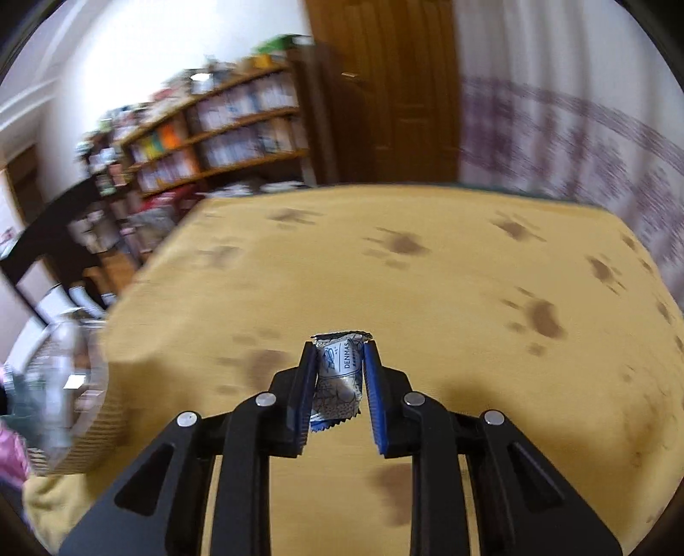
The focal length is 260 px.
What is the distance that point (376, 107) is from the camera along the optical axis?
1.248 m

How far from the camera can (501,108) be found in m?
0.773

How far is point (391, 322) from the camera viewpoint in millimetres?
206

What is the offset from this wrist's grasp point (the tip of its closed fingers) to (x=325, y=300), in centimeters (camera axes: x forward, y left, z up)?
(10.5, 1.4, 2.0)

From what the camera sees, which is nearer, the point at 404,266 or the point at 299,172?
the point at 404,266

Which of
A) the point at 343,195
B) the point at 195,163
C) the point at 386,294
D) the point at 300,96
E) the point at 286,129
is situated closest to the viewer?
the point at 386,294

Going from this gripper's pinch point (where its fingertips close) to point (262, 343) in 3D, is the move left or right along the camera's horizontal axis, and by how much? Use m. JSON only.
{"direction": "left", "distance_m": 0.065}

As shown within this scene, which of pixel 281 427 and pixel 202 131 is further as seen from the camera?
pixel 202 131

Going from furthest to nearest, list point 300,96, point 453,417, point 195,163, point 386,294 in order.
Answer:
point 195,163
point 300,96
point 386,294
point 453,417

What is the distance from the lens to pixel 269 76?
1.062 m

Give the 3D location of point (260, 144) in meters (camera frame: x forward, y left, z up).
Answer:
(1.364, 0.472, 0.818)

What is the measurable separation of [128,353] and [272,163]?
159.7 cm

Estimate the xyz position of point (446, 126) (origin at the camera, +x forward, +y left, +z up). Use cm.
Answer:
(122.8, -60.8, 88.6)

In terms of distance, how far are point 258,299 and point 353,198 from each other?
20.6cm

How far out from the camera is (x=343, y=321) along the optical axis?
215 millimetres

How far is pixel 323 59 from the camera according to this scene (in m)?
1.078

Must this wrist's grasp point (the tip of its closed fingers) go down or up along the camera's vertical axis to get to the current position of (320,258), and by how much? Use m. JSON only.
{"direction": "up", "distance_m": 0.061}

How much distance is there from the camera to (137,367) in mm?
198

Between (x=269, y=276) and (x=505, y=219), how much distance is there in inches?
11.62

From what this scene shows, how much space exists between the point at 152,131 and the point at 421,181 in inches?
78.54

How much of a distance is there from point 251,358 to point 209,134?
164.9cm

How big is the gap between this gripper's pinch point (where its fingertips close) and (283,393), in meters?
0.053

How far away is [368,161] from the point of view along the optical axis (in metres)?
1.496

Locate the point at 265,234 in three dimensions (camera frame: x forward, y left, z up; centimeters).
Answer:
(32.6, 9.6, 6.1)

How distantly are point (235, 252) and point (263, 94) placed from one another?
52.58 inches

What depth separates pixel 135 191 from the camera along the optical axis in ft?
5.614

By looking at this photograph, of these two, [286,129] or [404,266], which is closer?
[404,266]
